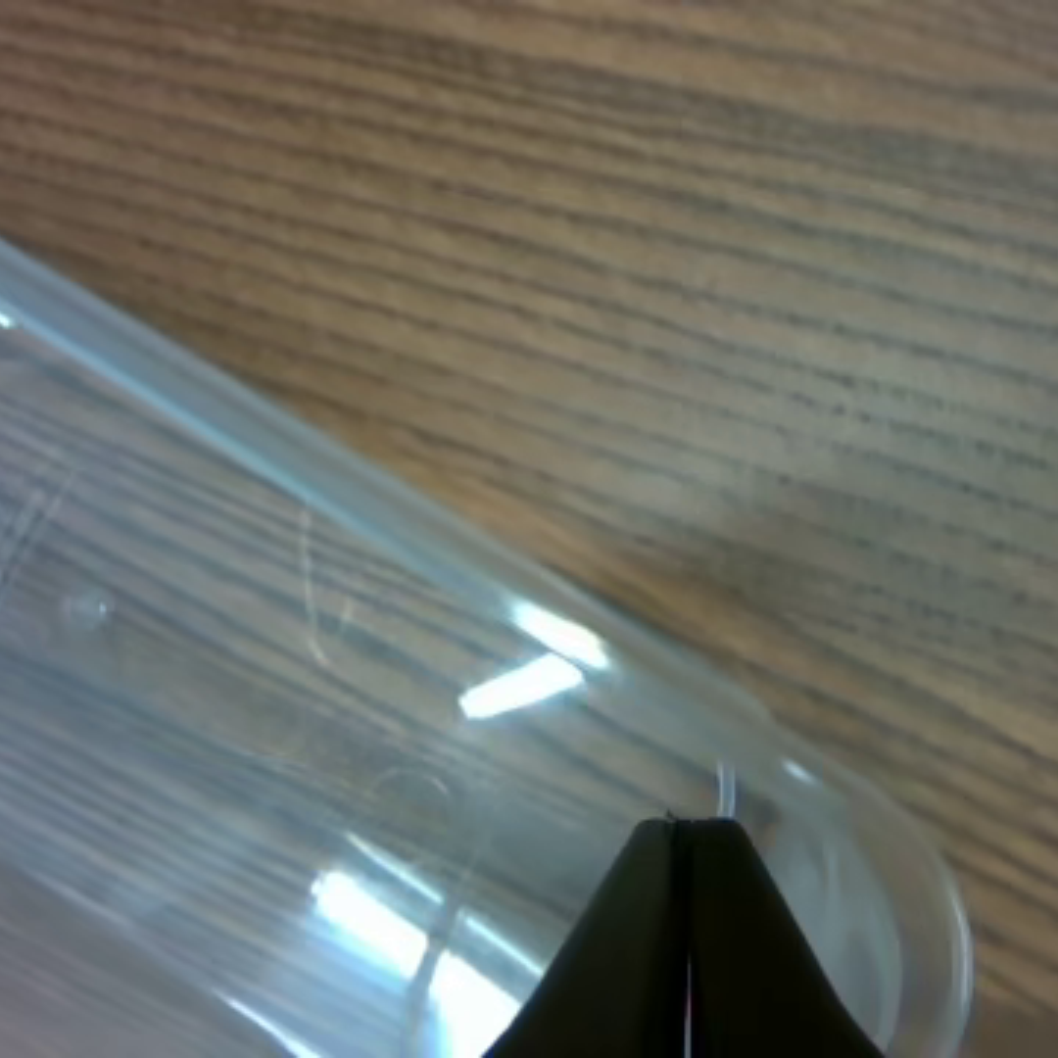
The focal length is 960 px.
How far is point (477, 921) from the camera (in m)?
0.20
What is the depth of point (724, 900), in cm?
7.4
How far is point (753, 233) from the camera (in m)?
0.20
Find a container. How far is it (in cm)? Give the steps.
Position in the image: (227, 689)
Opposite edges: (125, 942), (402, 484)
Span in pixels = sqrt((402 - 125)^2 + (942 - 484)^2) = 535 px
Actual span: about 11.6 cm
Depth = focal length * actual span / span in pixels = 960 * 11.6 / 535 = 20.8 cm
